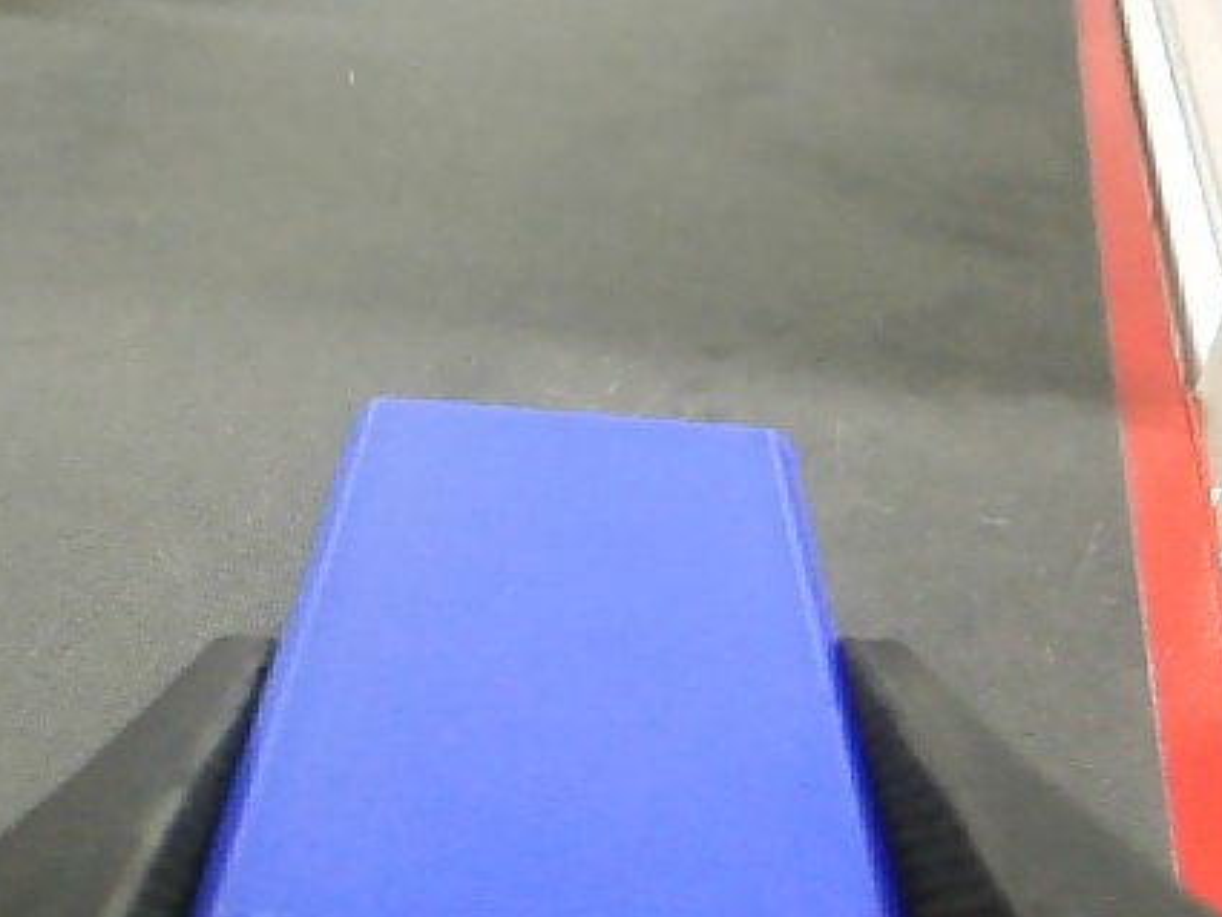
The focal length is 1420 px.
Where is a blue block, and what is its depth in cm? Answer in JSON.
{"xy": [547, 858], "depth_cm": 9.3}
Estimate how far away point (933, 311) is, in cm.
69.4
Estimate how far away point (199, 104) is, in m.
0.870
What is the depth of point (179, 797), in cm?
9.6
